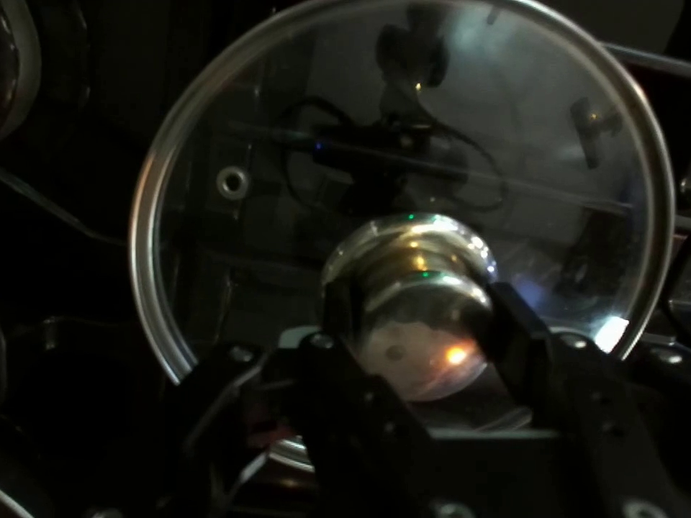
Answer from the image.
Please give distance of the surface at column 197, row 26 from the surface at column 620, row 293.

0.191 metres

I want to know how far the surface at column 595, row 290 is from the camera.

0.209 metres

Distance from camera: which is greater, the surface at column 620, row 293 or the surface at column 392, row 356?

the surface at column 620, row 293

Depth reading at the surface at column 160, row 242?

0.189 metres

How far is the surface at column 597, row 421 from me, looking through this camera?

0.093 metres

